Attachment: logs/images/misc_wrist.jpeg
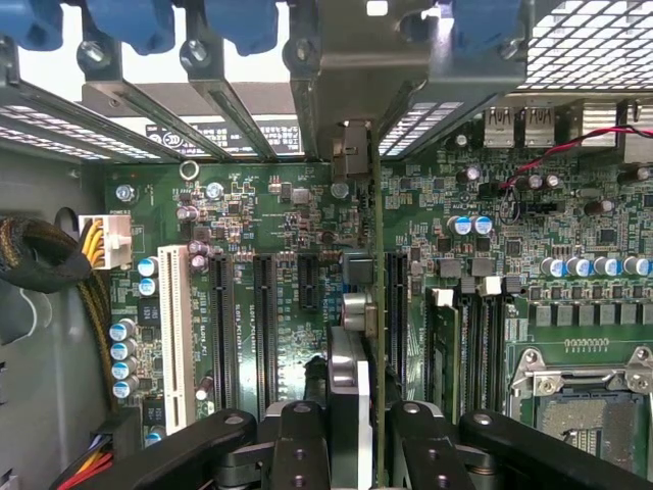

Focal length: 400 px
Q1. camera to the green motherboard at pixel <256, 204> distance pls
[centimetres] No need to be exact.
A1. around 19cm

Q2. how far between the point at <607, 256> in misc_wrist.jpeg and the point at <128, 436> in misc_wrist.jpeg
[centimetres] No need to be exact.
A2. around 24cm

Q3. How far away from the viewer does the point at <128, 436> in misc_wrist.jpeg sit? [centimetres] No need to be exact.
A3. around 18cm

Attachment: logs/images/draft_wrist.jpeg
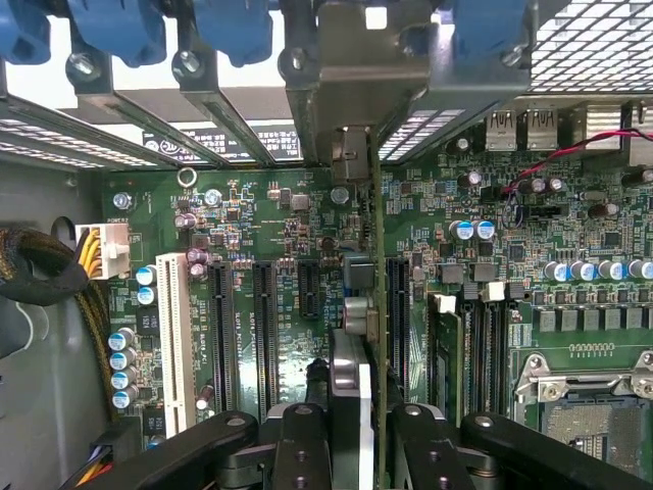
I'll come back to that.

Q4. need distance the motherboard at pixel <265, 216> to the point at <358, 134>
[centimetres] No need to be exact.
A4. around 8cm

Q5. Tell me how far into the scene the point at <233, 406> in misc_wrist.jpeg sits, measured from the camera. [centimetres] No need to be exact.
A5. around 19cm

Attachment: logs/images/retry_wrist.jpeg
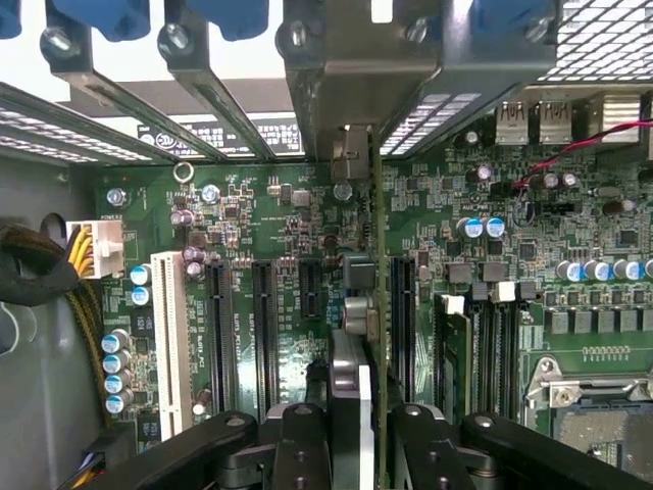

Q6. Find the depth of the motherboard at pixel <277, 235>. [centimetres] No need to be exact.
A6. around 18cm

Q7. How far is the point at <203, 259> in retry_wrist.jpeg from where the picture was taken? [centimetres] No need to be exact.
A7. around 18cm

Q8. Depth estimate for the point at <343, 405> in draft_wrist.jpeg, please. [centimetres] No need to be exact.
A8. around 10cm

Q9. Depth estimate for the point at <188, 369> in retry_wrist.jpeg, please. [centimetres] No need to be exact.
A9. around 18cm

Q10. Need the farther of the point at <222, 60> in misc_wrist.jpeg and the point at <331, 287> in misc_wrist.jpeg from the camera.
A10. the point at <331, 287> in misc_wrist.jpeg

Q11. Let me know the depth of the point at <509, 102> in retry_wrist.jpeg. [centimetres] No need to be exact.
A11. around 16cm

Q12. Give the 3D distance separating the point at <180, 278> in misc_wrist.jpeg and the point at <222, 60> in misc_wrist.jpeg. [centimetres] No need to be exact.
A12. around 12cm

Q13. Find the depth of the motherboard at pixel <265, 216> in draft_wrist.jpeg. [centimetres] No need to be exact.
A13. around 19cm

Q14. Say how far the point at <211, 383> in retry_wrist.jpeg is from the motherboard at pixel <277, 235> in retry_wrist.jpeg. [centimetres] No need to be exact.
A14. around 7cm

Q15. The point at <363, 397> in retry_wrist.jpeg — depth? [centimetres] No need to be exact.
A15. around 11cm

